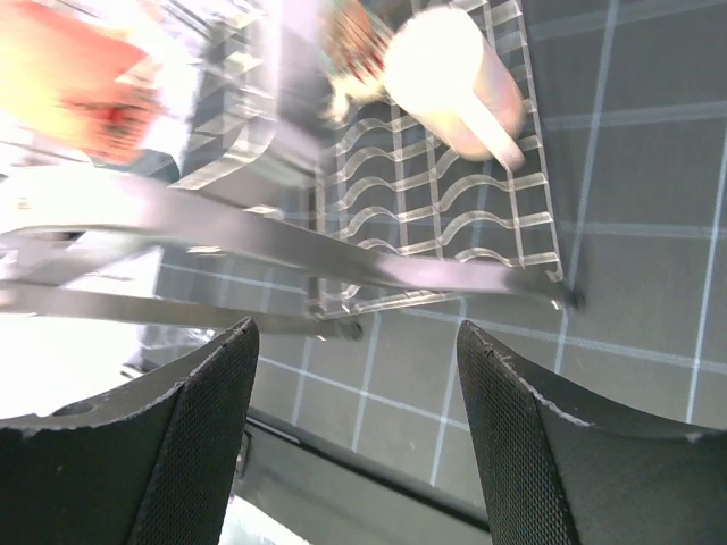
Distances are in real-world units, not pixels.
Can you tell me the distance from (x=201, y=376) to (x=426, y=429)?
0.43 metres

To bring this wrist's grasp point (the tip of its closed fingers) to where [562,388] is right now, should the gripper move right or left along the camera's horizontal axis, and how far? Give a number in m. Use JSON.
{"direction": "right", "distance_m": 0.042}

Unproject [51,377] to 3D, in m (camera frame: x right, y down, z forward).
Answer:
(-0.563, 0.189, 0.790)

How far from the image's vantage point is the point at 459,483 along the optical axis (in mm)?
458

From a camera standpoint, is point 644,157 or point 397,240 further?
point 397,240

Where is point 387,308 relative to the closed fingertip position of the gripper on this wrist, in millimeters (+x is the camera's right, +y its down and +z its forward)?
(30, 26, 390)

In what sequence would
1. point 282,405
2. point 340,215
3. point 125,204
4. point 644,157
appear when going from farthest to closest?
point 282,405 > point 340,215 > point 644,157 > point 125,204

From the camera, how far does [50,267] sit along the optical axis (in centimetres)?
24.7

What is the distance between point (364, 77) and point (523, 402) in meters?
0.50

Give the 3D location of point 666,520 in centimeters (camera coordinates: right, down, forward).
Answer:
(3.5, 2.9, 5.1)

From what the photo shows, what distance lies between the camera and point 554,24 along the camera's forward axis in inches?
18.76

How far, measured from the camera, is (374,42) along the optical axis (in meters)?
0.49

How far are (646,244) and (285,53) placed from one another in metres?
0.37

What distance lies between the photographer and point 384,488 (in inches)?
19.83

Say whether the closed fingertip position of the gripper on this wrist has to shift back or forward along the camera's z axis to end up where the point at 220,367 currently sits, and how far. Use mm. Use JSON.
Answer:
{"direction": "back", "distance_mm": 43}

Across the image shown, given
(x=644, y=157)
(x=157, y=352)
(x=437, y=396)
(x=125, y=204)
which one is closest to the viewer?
(x=125, y=204)

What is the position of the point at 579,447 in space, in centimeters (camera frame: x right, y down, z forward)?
(3.1, 2.5, 6.3)

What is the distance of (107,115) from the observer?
23.3cm

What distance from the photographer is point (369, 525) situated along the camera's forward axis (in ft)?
1.66

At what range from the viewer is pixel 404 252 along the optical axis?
1.597 ft

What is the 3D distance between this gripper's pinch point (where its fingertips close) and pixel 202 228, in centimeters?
6.9

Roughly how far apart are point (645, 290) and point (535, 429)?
0.38 m

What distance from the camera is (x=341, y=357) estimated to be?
0.57 m

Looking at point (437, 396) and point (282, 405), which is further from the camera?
point (282, 405)

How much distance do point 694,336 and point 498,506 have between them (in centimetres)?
35.6

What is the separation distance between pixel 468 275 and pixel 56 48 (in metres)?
0.25

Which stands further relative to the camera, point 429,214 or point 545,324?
point 429,214
